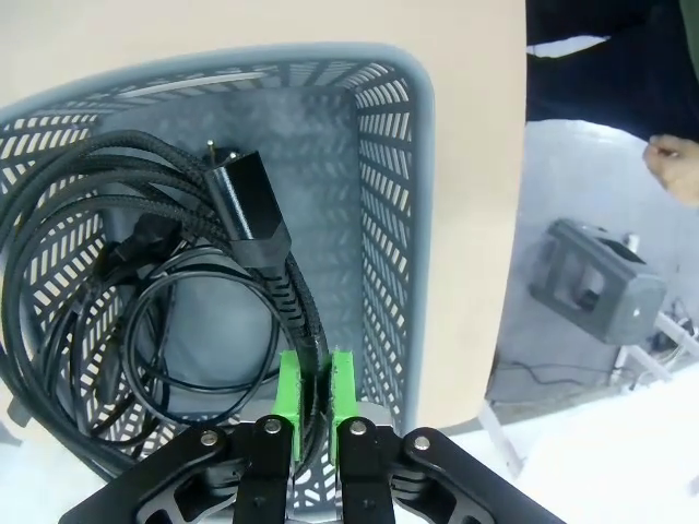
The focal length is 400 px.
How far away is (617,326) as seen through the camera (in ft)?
3.47

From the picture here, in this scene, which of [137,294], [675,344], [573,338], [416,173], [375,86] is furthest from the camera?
[675,344]

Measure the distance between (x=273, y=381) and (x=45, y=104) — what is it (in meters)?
0.29

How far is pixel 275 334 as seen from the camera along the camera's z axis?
32.4 cm

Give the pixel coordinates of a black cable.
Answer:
(293, 294)

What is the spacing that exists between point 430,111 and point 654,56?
19.14 inches

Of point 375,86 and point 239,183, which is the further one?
point 375,86

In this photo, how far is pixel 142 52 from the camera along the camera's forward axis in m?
0.23

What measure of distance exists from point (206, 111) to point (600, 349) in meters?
1.89

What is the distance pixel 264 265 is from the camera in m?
0.12

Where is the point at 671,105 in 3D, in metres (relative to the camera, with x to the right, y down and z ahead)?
(0.428, -0.221, 0.374)

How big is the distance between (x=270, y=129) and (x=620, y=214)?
5.066 feet

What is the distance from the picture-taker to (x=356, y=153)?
0.917 feet

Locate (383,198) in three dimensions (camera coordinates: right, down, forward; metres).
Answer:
(0.019, -0.042, 0.229)

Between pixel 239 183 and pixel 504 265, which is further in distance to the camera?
pixel 504 265

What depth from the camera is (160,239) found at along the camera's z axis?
0.24 meters

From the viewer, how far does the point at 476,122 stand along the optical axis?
0.937 ft

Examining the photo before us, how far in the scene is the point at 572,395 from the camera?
5.494ft
